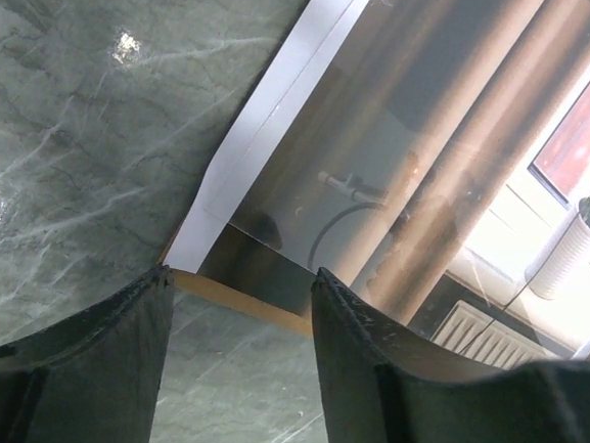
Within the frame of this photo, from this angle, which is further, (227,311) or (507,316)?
(507,316)

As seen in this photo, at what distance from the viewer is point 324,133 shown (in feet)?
0.519

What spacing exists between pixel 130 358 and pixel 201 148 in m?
0.070

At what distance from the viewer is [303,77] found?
146 millimetres

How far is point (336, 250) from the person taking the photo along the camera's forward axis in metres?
0.180

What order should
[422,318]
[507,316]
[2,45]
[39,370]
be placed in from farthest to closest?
[507,316] > [422,318] > [2,45] > [39,370]

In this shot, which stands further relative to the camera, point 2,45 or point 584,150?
point 584,150

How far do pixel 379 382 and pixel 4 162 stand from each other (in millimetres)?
114

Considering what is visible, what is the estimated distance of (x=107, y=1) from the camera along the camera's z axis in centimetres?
11.4

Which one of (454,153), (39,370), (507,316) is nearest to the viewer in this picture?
(39,370)

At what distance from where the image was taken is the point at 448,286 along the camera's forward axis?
216 mm

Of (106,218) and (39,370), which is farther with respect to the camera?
(106,218)

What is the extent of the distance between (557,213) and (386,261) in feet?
0.336

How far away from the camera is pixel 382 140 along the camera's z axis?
6.71 inches

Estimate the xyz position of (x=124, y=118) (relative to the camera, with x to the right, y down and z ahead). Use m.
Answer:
(-0.051, -0.031, 0.127)

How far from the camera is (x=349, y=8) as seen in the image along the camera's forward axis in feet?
0.472

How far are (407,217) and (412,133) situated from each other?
35 mm

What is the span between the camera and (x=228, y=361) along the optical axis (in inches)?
7.13

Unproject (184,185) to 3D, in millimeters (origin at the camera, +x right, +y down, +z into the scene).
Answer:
(-37, -12, 143)

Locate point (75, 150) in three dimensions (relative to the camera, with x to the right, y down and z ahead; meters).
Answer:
(-0.065, -0.021, 0.124)

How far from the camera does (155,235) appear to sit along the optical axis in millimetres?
146

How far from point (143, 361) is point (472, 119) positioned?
153 mm

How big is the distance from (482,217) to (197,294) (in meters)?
0.132
